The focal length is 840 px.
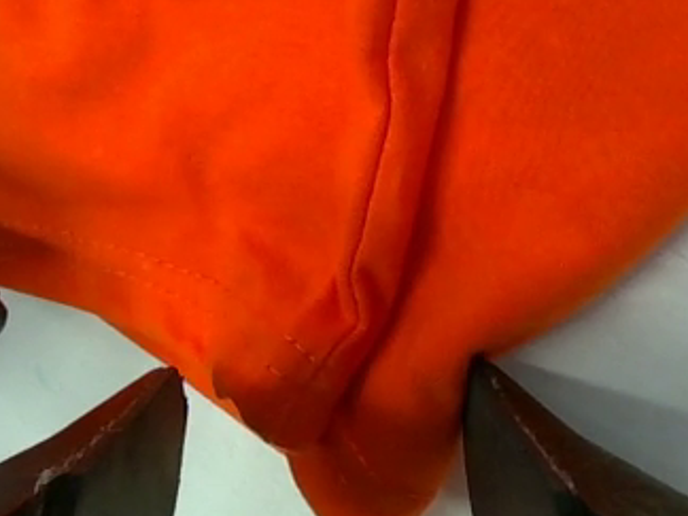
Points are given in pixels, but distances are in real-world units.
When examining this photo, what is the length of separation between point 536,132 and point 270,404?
0.068 m

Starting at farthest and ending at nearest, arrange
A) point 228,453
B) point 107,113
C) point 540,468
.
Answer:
point 228,453, point 107,113, point 540,468

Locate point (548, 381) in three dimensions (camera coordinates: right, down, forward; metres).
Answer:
(0.035, 0.021, 0.142)

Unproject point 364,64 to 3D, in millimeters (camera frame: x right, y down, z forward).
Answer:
(3, -32, 138)

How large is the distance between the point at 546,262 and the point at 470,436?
3.4 cm

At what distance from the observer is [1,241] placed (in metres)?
0.197

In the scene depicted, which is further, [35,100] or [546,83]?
[35,100]

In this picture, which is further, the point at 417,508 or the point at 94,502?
the point at 417,508

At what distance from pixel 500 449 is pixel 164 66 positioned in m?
0.098

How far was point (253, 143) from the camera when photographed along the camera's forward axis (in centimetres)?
15.7

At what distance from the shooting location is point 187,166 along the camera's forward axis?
16.6 centimetres

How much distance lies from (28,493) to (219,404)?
0.291 feet

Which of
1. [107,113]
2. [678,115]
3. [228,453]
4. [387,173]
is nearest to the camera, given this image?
[678,115]

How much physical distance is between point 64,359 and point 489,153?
141 mm

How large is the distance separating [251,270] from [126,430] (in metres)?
0.055

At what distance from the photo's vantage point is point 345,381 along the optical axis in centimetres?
15.2

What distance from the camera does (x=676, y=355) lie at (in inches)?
5.05

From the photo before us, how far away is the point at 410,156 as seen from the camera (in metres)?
0.138

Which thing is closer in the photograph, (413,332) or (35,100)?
(413,332)

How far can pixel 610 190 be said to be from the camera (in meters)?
0.124

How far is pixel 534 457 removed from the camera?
98 millimetres

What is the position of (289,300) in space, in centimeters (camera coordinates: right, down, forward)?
(-1.0, 0.8, 15.3)

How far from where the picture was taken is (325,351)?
149mm
